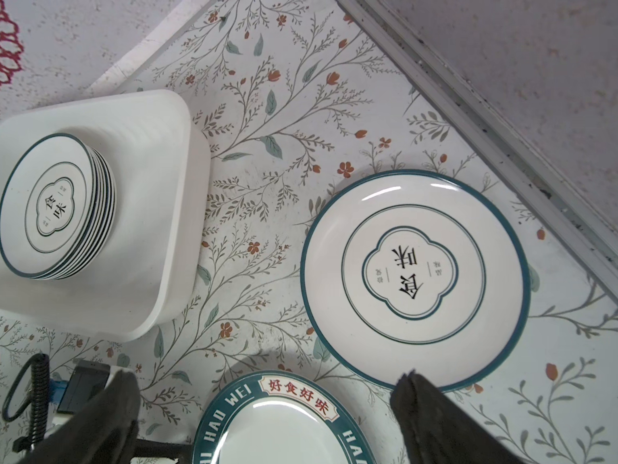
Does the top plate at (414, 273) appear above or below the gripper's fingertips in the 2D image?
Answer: above
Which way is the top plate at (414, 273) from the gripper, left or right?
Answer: right
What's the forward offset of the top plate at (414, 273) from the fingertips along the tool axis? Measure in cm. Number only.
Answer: 14.8
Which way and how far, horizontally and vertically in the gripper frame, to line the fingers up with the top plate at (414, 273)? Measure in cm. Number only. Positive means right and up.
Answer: (12.9, -5.1)
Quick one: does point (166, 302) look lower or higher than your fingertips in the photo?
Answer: higher
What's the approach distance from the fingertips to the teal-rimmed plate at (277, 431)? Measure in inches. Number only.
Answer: 3.8
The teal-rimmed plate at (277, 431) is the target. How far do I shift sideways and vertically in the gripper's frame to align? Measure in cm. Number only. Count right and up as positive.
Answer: (0.3, -19.0)
